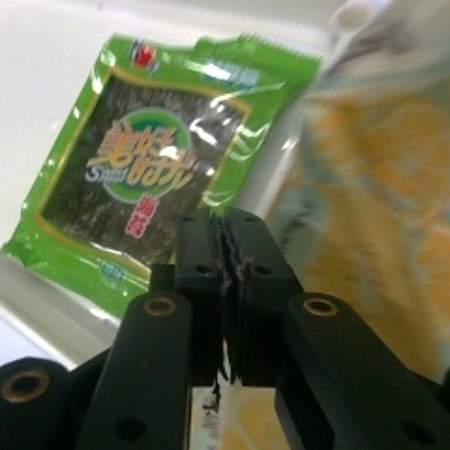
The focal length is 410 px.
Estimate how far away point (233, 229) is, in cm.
10.4
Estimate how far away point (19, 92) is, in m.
0.285
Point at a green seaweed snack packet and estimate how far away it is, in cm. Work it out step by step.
Location: (177, 107)
Edges: (82, 293), (219, 41)
Apparent size = sqrt((219 - 82)^2 + (293 - 41)^2) = 287 px
Physical size: about 14.7 cm
Distance from the camera = focal length * physical size / apparent size = 410 * 14.7 / 287 = 21.0 cm
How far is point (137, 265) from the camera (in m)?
0.200
